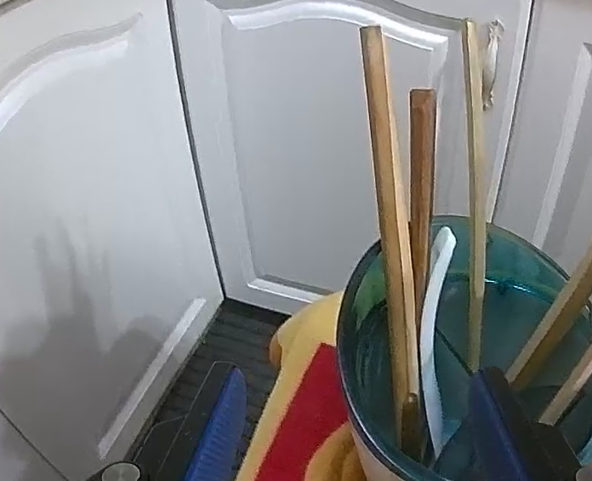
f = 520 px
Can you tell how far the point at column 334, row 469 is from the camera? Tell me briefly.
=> Somewhere near 28.9 centimeters.
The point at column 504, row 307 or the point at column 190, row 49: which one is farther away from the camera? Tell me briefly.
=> The point at column 190, row 49, by depth.
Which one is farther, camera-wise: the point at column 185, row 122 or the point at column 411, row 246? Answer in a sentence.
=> The point at column 185, row 122 is the more distant one.
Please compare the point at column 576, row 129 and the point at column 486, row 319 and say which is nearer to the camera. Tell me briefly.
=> Should be the point at column 486, row 319.
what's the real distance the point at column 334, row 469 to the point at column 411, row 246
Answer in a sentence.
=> It comes to 15.2 centimeters.
